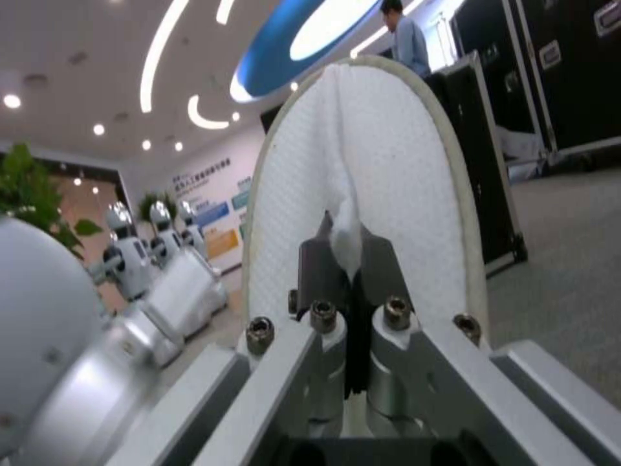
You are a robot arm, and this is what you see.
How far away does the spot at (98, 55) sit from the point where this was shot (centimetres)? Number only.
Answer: 400.9
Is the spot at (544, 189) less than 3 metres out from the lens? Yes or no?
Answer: Yes.
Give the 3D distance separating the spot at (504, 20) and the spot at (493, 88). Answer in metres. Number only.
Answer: 0.420
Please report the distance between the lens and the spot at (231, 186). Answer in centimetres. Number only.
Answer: 658.1
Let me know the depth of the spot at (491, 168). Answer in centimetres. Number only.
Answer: 141.1
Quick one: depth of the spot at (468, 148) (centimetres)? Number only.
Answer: 140.1
